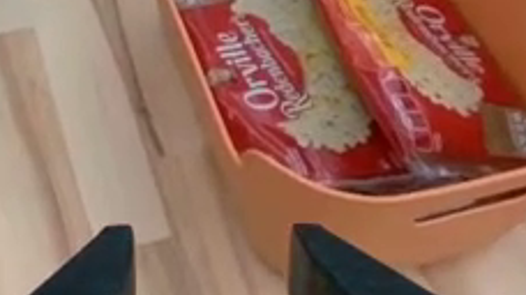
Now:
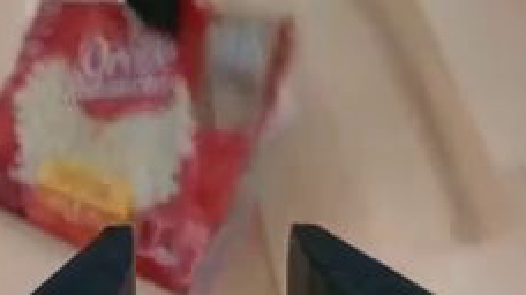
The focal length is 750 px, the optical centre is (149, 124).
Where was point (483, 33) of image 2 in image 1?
[103, 154]
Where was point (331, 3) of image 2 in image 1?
out of view
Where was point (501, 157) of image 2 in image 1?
hidden
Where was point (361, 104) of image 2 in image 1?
[9, 202]
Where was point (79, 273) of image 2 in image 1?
on the gripper
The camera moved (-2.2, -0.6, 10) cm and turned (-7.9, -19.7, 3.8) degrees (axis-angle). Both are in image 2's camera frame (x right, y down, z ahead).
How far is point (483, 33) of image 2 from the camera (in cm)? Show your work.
In image 1: (103, 154)
Lens distortion: small
Without the rotation = (103, 154) rotated by (7.9, 19.7, -3.8) degrees = (366, 43)
Shift in x = 366 - 483 = -117 px
Pixels from centre = 366 - 149 = 217 px
Depth = (focal length × move right - pixels from centre × move ahead) / shift = (750 × (-2.2) - 217 × 10) / (-117) = (-1650 - 2170) / (-117) = -3820 / (-117) = 32.6 cm
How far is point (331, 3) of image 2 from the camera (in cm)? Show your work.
In image 1: out of view, so can't triangulate
Depth by eye ≈ 35.3 cm
